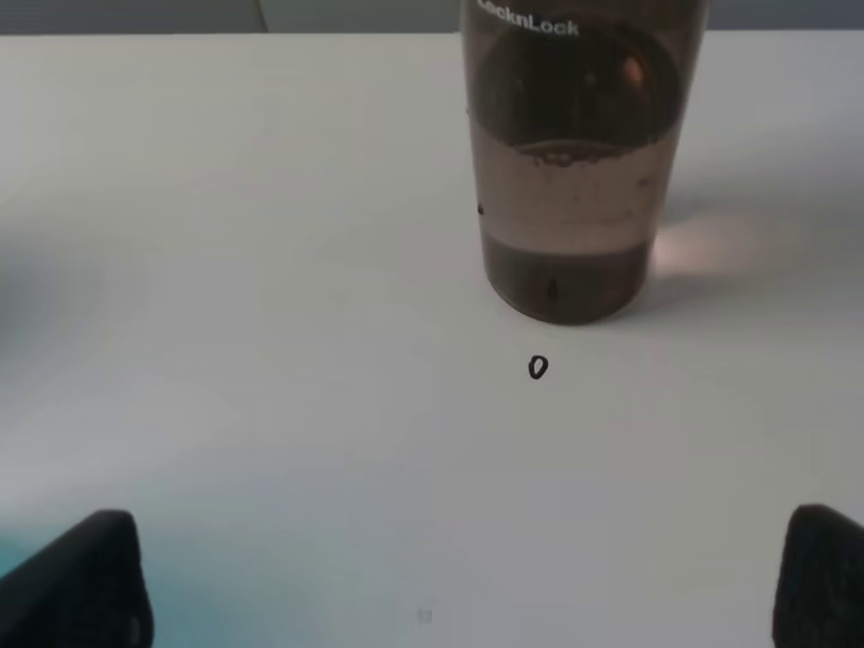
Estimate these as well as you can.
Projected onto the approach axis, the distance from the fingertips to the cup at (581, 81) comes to 5.6 inches.
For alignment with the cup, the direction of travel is right.
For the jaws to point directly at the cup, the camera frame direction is up.
